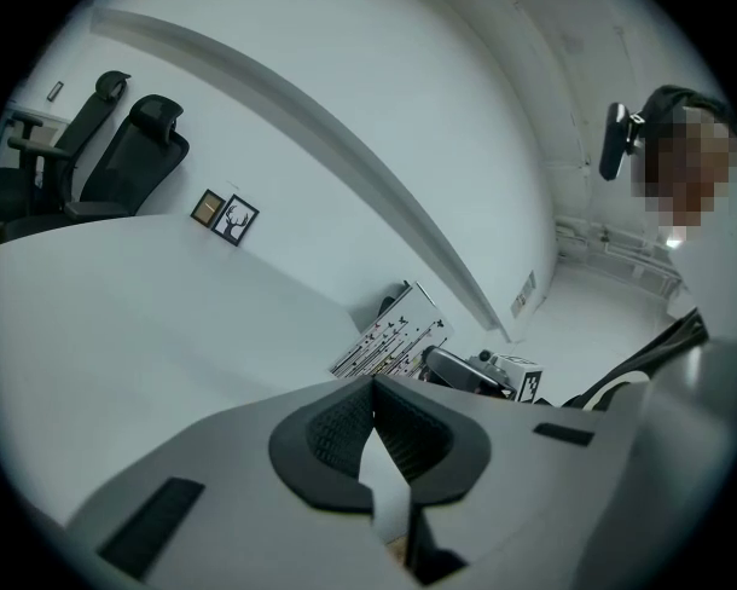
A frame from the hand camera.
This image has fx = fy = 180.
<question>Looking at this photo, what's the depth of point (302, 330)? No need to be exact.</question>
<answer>566 mm</answer>
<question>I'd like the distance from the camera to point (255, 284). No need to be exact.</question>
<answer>601 mm</answer>
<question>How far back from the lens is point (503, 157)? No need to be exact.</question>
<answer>967 mm</answer>
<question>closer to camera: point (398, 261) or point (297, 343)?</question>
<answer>point (297, 343)</answer>
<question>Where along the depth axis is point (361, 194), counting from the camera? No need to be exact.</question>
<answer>885 mm</answer>
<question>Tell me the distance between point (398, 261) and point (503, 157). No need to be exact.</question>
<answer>1163 mm</answer>
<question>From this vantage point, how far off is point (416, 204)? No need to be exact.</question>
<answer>885 mm</answer>
